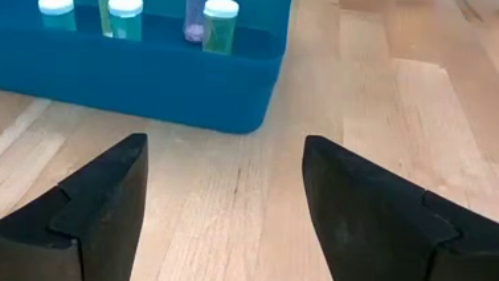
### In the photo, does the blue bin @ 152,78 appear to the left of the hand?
yes

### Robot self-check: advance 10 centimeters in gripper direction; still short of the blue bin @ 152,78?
yes

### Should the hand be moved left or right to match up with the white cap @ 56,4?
left

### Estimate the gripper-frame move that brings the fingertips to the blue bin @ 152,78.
left: 0.035 meters / down: 0.045 meters / forward: 0.186 meters

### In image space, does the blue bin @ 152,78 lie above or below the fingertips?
above

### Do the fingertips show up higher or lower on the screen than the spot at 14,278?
higher

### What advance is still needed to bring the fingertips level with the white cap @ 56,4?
roughly 0.242 meters

